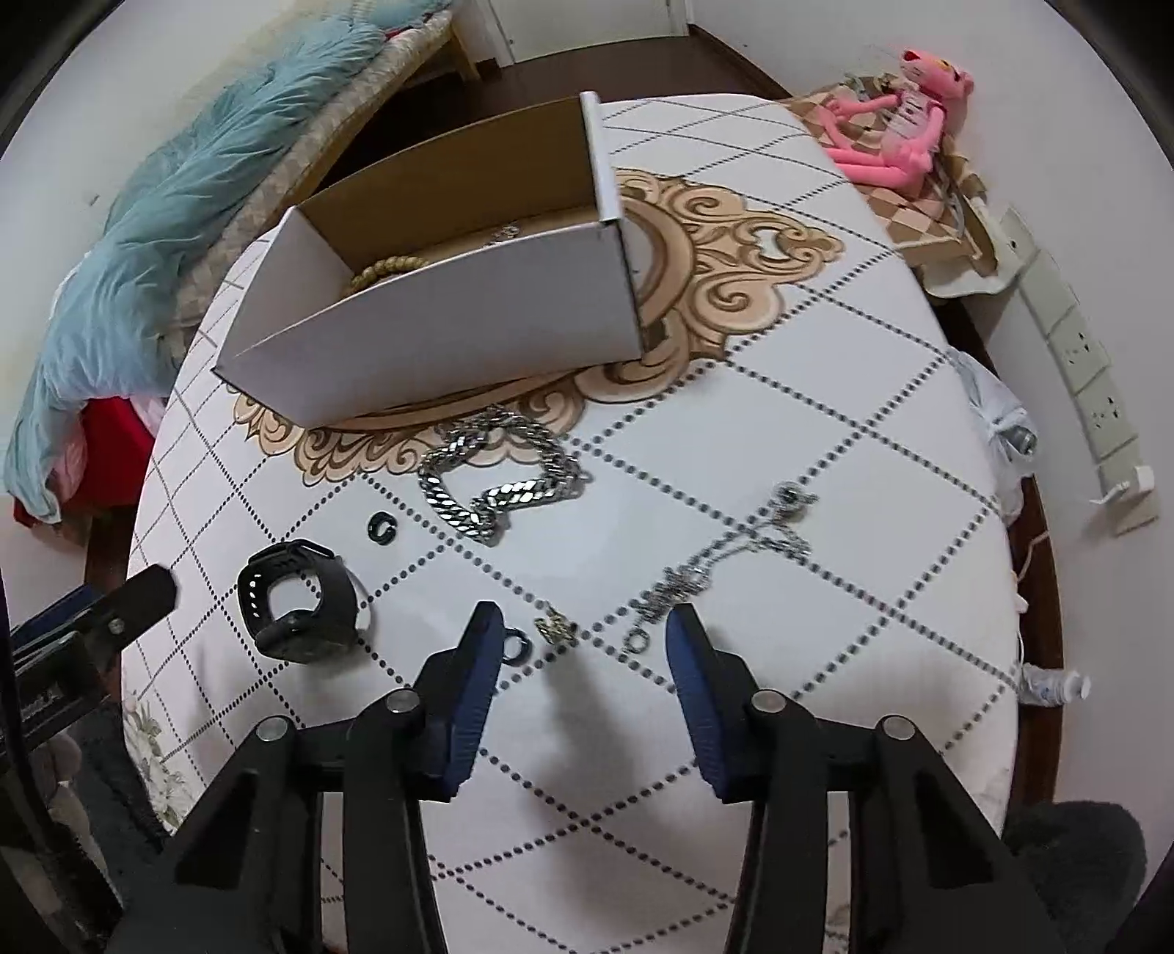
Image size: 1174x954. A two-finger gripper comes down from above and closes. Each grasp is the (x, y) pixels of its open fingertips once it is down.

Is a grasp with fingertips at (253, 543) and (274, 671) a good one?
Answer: Yes

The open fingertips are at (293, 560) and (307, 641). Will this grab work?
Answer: No

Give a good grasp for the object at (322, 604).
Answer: [[291, 522], [311, 686]]

